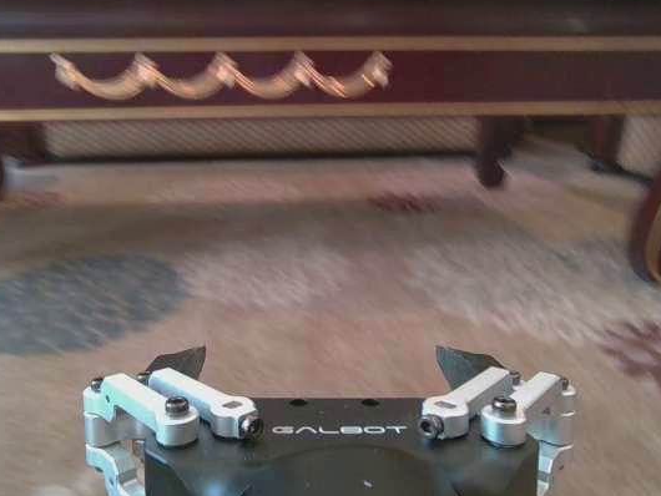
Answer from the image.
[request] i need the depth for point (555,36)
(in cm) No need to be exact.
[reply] 71cm.
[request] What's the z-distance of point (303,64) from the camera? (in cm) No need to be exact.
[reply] 68cm.
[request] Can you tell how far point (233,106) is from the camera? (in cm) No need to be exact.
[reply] 69cm.
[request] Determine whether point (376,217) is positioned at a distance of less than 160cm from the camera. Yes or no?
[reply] Yes.
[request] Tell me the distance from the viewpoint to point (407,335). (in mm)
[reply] 721mm.
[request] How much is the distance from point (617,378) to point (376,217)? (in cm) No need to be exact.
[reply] 70cm.
